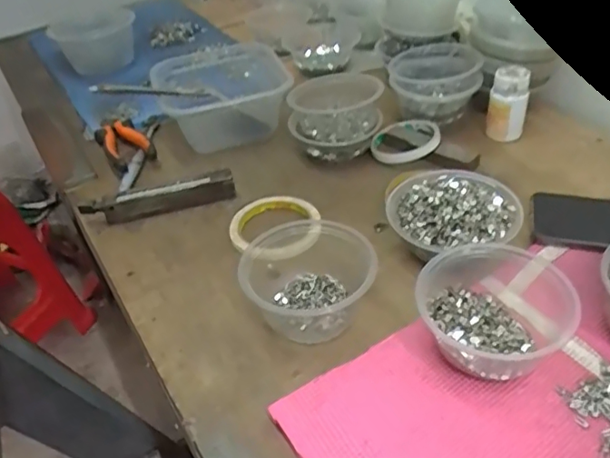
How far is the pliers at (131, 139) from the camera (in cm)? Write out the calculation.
Opposite edges: (96, 130), (122, 176)
True size across the line of sight ≈ 6.9 cm
Size in pixels = √((122 - 96)² + (176 - 130)²) = 53 px
Focal length ≈ 550 px
Depth = focal length × true size / size in pixels = 550 × 6.9 / 53 = 71.6 cm
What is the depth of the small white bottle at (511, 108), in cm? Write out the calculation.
Opposite edges: (515, 64), (500, 142)
True size across the line of sight ≈ 9.7 cm
Size in pixels = √((515 - 500)² + (142 - 64)²) = 79 px
Depth = focal length × true size / size in pixels = 550 × 9.7 / 79 = 67.5 cm
